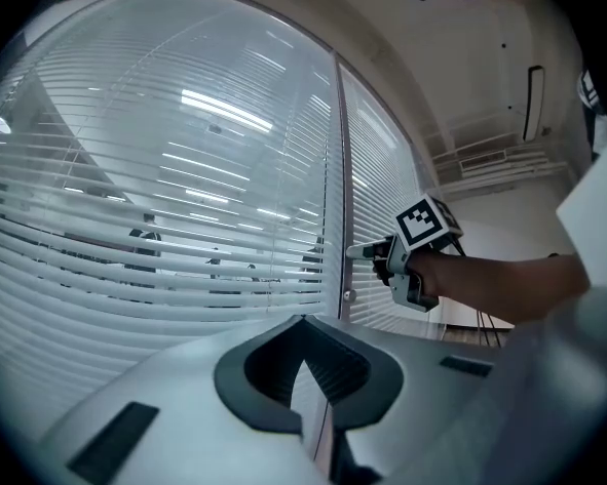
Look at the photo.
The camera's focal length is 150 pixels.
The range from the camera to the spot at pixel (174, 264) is 16.5 cm.
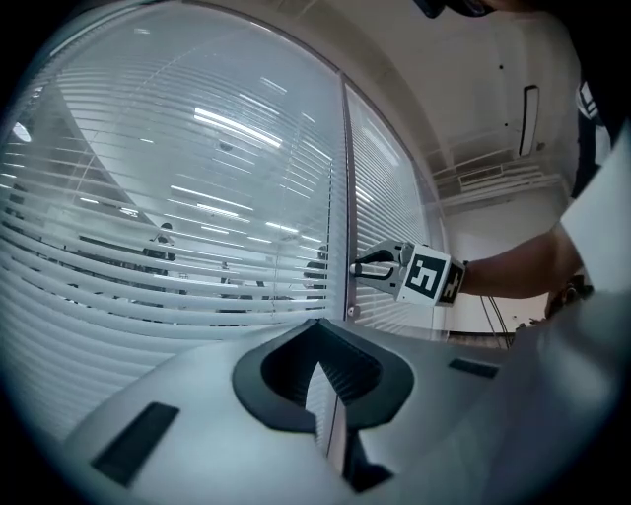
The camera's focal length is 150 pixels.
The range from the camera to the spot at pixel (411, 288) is 18.1 cm.
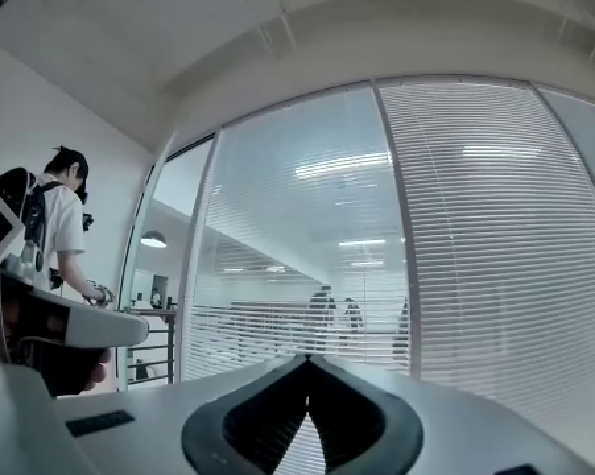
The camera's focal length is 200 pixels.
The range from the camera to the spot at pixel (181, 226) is 121.3 cm.
